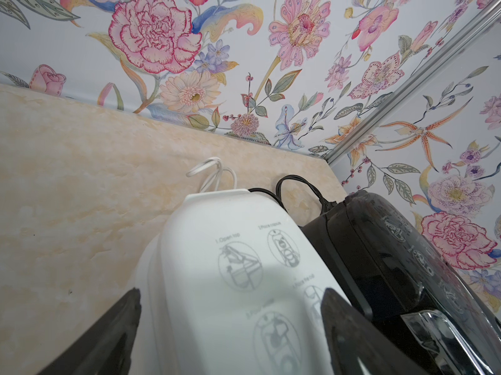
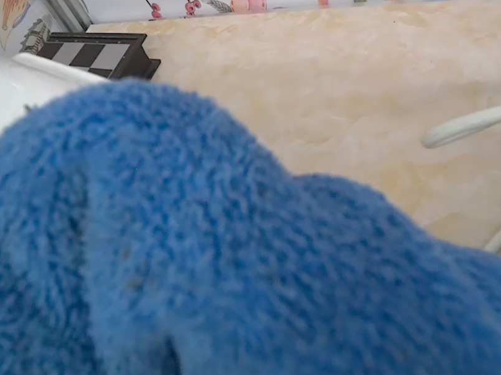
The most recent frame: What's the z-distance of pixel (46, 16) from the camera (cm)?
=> 54.7 cm
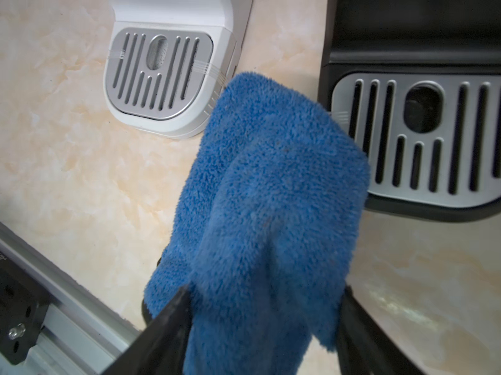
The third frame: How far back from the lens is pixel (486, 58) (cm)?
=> 10.4 cm
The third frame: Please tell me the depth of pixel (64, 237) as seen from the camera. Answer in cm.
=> 23.0 cm
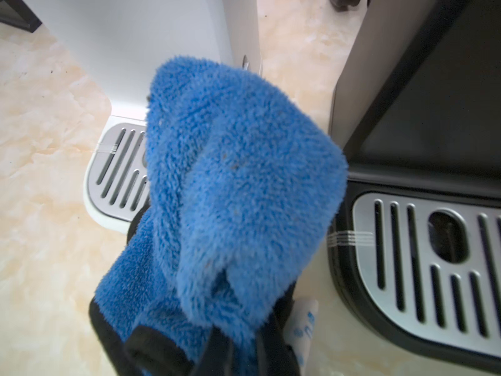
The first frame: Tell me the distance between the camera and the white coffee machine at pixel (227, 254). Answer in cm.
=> 10.3 cm
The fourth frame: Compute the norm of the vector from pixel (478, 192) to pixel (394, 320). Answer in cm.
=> 8.6 cm
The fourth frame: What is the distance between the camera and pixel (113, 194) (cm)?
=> 14.9 cm
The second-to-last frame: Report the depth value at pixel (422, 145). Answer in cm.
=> 11.4 cm
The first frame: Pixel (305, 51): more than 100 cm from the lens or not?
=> No
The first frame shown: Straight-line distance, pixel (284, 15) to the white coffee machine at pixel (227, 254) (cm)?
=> 48.9 cm
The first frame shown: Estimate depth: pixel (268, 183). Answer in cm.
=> 57.2 cm
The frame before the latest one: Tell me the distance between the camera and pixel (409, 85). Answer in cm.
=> 11.6 cm
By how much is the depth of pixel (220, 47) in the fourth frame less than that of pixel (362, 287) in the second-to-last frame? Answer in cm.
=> 2.8 cm
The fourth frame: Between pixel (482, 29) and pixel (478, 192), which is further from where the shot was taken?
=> Pixel (478, 192)
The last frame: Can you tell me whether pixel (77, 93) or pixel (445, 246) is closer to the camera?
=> Pixel (445, 246)
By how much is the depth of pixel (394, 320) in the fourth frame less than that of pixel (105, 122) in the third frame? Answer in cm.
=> 10.5 cm
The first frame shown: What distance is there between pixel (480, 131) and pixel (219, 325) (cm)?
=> 85.2 cm
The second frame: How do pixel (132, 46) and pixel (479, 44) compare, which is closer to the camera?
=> Pixel (479, 44)
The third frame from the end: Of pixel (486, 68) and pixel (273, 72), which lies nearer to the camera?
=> Pixel (486, 68)
